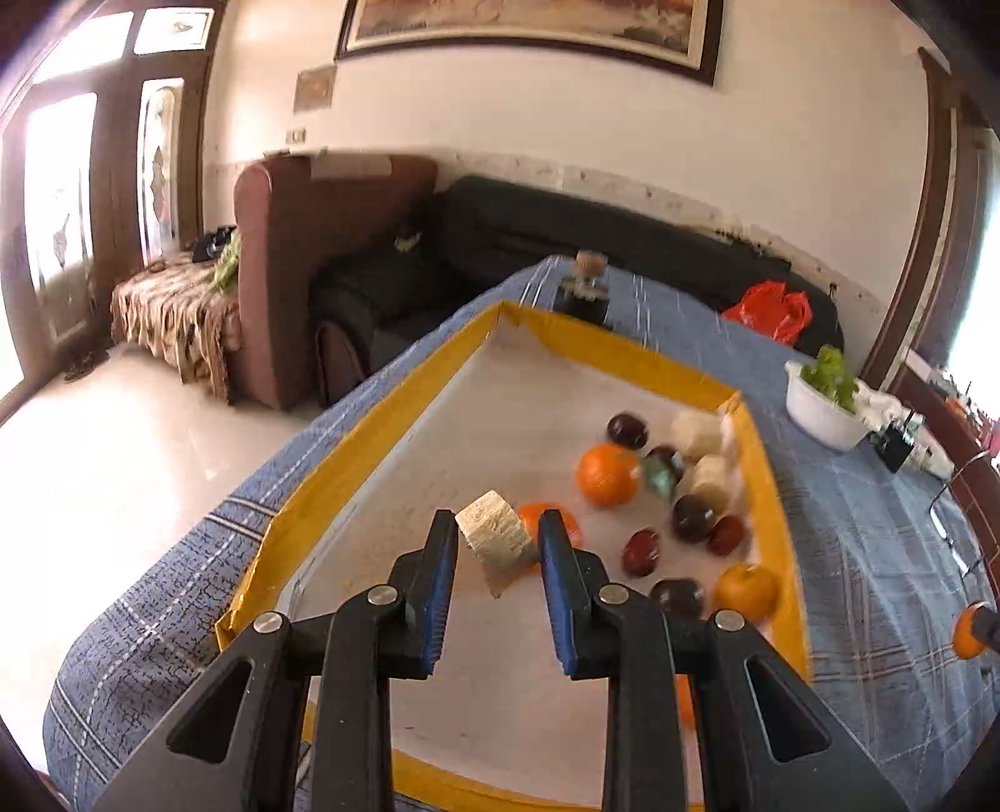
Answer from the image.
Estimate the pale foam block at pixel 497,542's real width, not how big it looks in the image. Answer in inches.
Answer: Around 0.6 in, I'd say.
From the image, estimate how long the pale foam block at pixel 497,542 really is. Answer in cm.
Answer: About 2.7 cm, I think.
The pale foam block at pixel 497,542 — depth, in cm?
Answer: The camera is 10.4 cm from the pale foam block at pixel 497,542.
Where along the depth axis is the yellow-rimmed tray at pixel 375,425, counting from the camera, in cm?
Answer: It's about 18.1 cm away.
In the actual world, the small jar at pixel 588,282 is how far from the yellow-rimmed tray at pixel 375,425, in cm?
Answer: That's roughly 30.4 cm.
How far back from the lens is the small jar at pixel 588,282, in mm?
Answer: Depth: 391 mm.
